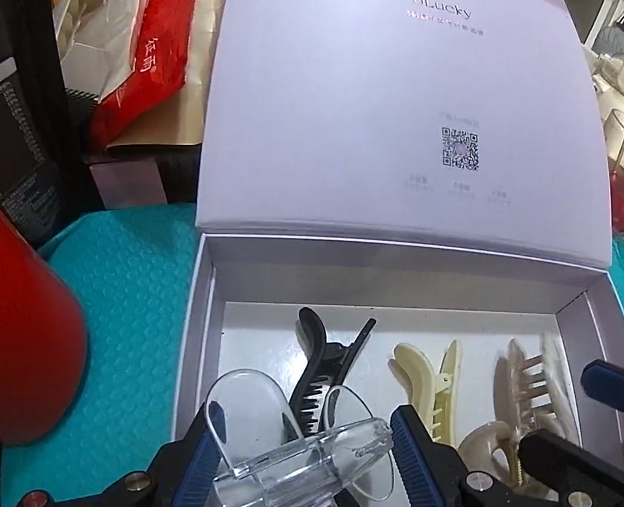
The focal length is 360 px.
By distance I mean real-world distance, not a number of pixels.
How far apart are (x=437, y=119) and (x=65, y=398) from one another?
221 millimetres

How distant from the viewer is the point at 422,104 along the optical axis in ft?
0.494

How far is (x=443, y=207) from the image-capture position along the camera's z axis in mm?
149

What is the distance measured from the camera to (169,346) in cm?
16.8

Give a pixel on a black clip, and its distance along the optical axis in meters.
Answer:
(318, 365), 0.150 meters

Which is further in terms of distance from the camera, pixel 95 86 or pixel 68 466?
pixel 95 86

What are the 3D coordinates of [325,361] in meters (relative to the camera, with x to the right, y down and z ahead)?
(0.006, 0.046, 0.152)

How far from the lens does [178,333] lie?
17.2cm

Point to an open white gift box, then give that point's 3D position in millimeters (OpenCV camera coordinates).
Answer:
(203, 365), at (-44, 44, 135)

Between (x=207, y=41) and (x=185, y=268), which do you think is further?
(x=185, y=268)

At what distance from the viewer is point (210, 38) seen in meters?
0.160

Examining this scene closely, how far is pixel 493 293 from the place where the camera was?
177 millimetres

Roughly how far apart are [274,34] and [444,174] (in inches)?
3.93

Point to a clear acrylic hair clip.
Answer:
(300, 466)

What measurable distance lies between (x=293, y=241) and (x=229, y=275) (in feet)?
0.124

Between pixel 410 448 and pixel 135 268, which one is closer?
pixel 410 448

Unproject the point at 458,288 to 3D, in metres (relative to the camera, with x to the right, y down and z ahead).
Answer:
(0.074, 0.016, 0.173)

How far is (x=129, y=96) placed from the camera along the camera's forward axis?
0.512 feet

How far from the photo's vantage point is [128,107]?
15.8cm

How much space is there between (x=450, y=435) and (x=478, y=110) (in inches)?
5.90

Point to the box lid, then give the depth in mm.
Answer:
[401, 81], 150 mm

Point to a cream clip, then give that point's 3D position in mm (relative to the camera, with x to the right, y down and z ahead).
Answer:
(439,389), at (58, 59, 147)
